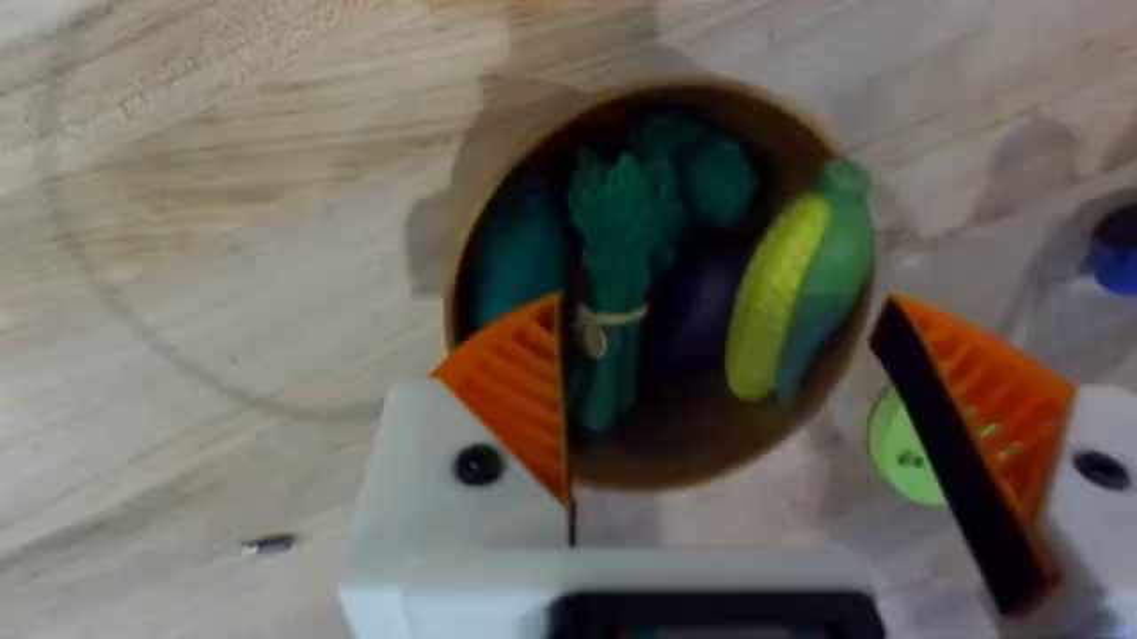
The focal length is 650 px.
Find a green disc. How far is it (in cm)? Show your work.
Position in the image: (898, 453)
Edge pixels: (876, 406), (919, 503)
Apparent span = √((919 − 876)² + (503 − 406)²) = 106 px
Actual span ≈ 5.4 cm
Distance from the camera = focal length × actual span / apparent span = 650 × 5.4 / 106 = 33.1 cm
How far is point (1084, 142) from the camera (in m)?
0.32
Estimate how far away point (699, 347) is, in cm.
24.8
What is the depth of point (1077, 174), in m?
0.32
